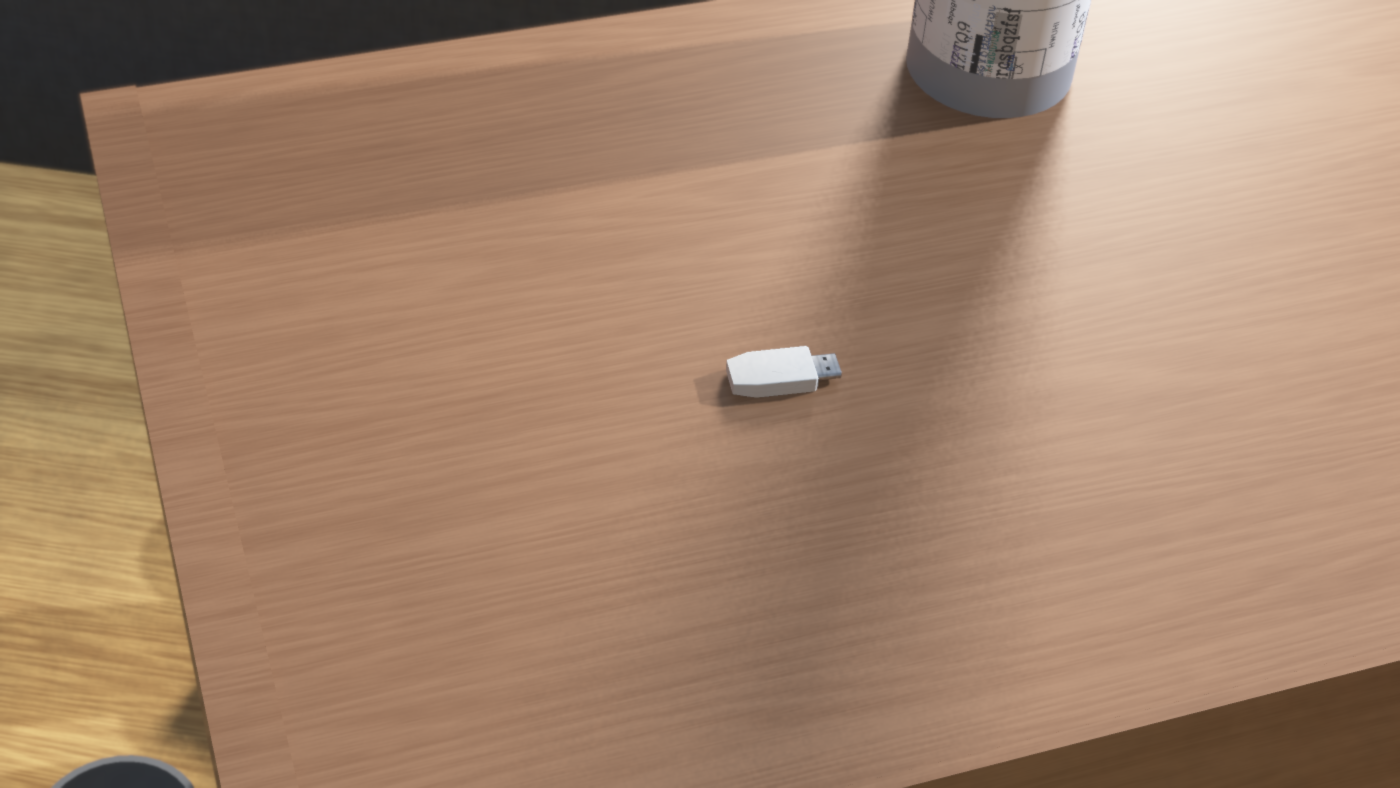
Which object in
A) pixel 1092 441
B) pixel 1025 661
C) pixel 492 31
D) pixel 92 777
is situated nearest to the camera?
pixel 1025 661

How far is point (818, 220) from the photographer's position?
60.4 centimetres

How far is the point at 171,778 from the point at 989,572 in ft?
1.529

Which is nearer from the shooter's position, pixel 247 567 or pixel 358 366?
pixel 247 567

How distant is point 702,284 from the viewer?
1.912 ft

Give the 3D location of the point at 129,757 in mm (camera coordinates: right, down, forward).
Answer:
(-234, 149, 870)

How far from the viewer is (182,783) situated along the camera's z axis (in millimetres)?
863

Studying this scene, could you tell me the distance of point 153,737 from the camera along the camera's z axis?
1004mm

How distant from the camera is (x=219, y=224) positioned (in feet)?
1.932

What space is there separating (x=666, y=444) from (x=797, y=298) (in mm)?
66

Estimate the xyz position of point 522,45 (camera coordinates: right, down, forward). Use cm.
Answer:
(-5.5, -10.7, 65.2)

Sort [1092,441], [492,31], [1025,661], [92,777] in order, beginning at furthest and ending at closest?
[492,31], [92,777], [1092,441], [1025,661]

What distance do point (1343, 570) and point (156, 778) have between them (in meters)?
0.530

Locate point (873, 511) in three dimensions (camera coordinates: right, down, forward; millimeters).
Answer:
(43, 29, 529)

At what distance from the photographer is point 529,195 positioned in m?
0.604

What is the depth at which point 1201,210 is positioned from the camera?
616 millimetres

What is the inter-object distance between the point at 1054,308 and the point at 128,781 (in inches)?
18.91

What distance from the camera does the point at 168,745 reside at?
1.001 m

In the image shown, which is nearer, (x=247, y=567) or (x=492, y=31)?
(x=247, y=567)

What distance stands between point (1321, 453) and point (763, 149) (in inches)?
7.19

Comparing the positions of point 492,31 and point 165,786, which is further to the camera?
point 492,31

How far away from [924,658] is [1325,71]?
27.4cm

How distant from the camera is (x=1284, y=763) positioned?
52.6cm
